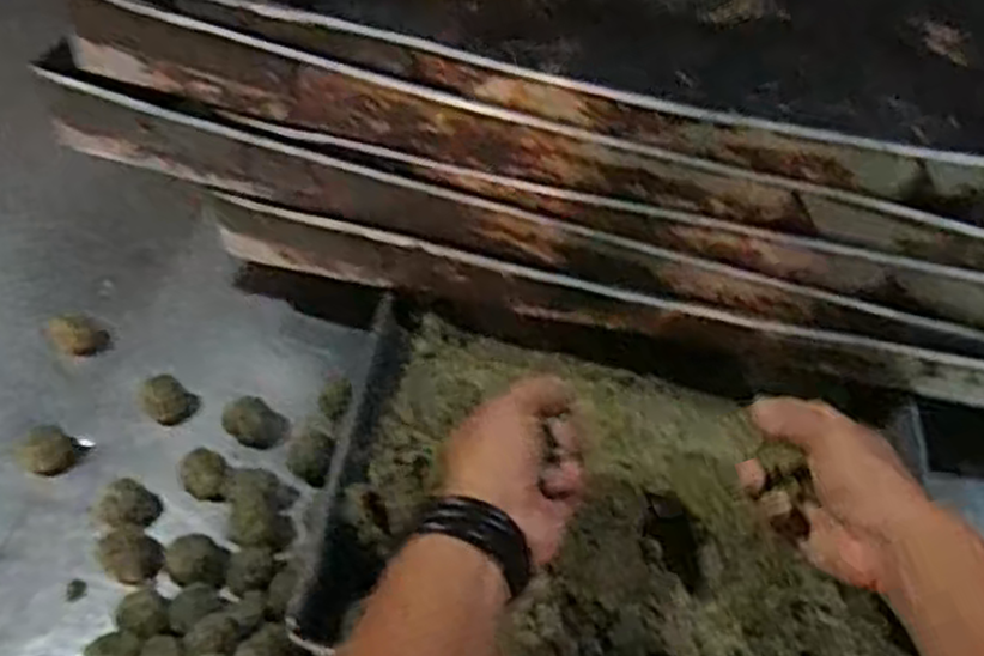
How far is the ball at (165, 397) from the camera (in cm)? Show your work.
Endpoints: (144, 381), (186, 420)
Physical size ≈ 4.1 cm
Size in the image = √((186 - 144)² + (420 - 381)²) = 57 px
Focal length ≈ 940 px
Distance = focal length × physical size / size in the image = 940 × 4.1 / 57 = 67.6 cm
